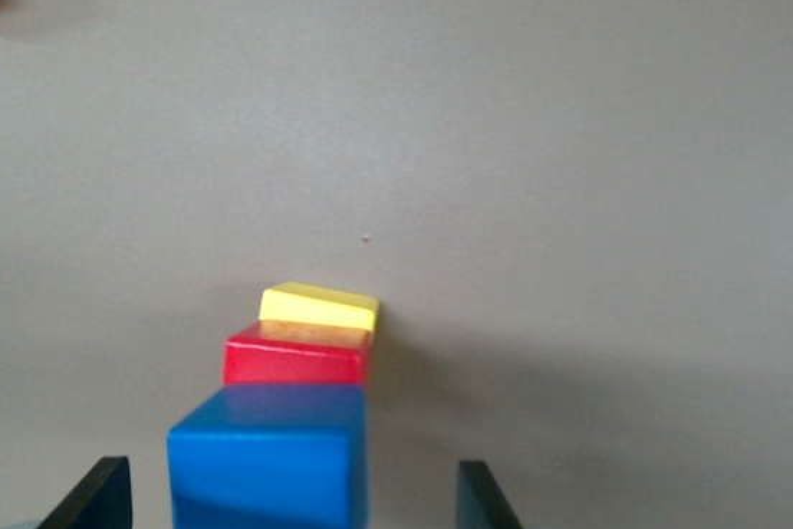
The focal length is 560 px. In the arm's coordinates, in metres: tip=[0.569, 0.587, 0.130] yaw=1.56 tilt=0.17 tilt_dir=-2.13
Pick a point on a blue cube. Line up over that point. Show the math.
Blue cube: pixel (267, 512)
Spot straight below the gripper: (300, 474)
Offset right in the picture ~ -0.003 m
Offset up in the picture ~ 0.002 m
Picture right, in the arm's axes = (cos(yaw), sin(yaw)) = (cos(1.56), sin(1.56)) = (0.011, 1.000)
Picture up, in the arm's axes = (-sin(yaw), cos(yaw)) = (-1.000, 0.011)
Move = offset right * picture right + offset up * picture up = -0.003 * (0.011, 1.000) + 0.002 * (-1.000, 0.011) = (-0.002, -0.003) m
New position = tip + move = (0.569, 0.587) + (-0.002, -0.003) = (0.567, 0.584) m
Distance to move = sqrt((-0.002)**2 + (-0.003)**2) = 0.004 m
Already lined up (within 0.02 m)? 0.004 < 0.02, so yes
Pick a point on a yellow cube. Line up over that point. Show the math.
Yellow cube: pixel (318, 305)
Spot straight below the gripper: (300, 474)
Offset right in the picture ~ -0.008 m, ignoring height (the point only appears right of the landing spot because of the viewpoint)
Offset up in the picture ~ 0.044 m
Picture right, in the arm's axes = (cos(yaw), sin(yaw)) = (cos(1.56), sin(1.56)) = (0.011, 1.000)
Picture up, in the arm's axes = (-sin(yaw), cos(yaw)) = (-1.000, 0.011)
Move = offset right * picture right + offset up * picture up = -0.008 * (0.011, 1.000) + 0.044 * (-1.000, 0.011) = (-0.044, -0.008) m
New position = tip + move = (0.569, 0.587) + (-0.044, -0.008) = (0.525, 0.579) m
Distance to move = sqrt((-0.044)**2 + (-0.008)**2) = 0.045 m
Already lined up (within 0.02 m)? 0.045 >= 0.02, so no
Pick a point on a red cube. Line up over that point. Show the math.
Red cube: pixel (293, 355)
Spot straight below the gripper: (300, 474)
Offset right in the picture ~ -0.007 m
Offset up in the picture ~ 0.031 m
Picture right, in the arm's axes = (cos(yaw), sin(yaw)) = (cos(1.56), sin(1.56)) = (0.011, 1.000)
Picture up, in the arm's axes = (-sin(yaw), cos(yaw)) = (-1.000, 0.011)
Move = offset right * picture right + offset up * picture up = -0.007 * (0.011, 1.000) + 0.031 * (-1.000, 0.011) = (-0.031, -0.007) m
New position = tip + move = (0.569, 0.587) + (-0.031, -0.007) = (0.538, 0.580) m
Distance to move = sqrt((-0.031)**2 + (-0.007)**2) = 0.032 m
Already lined up (within 0.02 m)? 0.032 >= 0.02, so no
